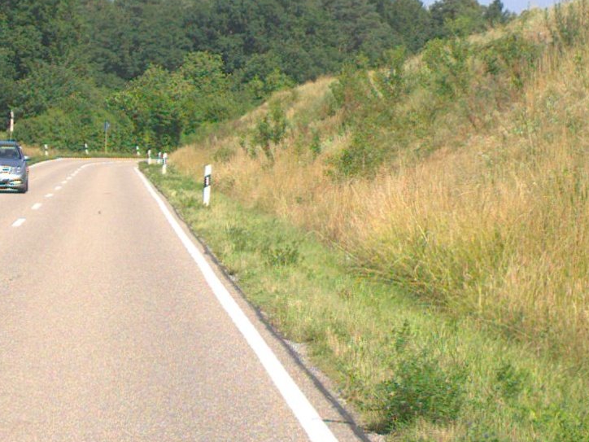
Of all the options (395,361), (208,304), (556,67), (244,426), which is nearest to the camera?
(244,426)

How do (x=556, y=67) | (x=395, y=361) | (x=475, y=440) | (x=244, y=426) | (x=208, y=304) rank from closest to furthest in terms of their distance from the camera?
(x=475, y=440)
(x=244, y=426)
(x=395, y=361)
(x=208, y=304)
(x=556, y=67)

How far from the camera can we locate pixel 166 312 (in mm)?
23538

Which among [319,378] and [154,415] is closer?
[154,415]

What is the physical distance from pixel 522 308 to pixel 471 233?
3.12 m

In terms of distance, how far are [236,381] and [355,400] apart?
1.40 metres

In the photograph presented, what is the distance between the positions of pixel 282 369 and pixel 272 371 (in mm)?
300

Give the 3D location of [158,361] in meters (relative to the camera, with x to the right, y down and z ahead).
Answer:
(-0.91, 0.93, 18.48)

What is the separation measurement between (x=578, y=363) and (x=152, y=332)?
13.7 ft

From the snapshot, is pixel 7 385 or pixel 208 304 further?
pixel 208 304

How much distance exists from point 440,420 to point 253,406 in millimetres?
1596

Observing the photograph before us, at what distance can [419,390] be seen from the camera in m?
14.6

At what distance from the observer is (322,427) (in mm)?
14606

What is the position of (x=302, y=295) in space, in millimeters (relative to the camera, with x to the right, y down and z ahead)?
(69, 675, 25397)

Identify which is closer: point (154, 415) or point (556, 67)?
point (154, 415)

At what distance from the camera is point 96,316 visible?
2277 centimetres

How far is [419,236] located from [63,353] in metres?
11.1

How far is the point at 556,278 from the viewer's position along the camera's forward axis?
72.9ft

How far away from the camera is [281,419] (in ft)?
48.9

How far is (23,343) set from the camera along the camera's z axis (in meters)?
19.8

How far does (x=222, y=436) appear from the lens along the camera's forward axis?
14.1 meters

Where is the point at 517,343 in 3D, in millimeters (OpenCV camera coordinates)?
(1529, 838, 19313)

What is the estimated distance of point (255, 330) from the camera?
2145cm
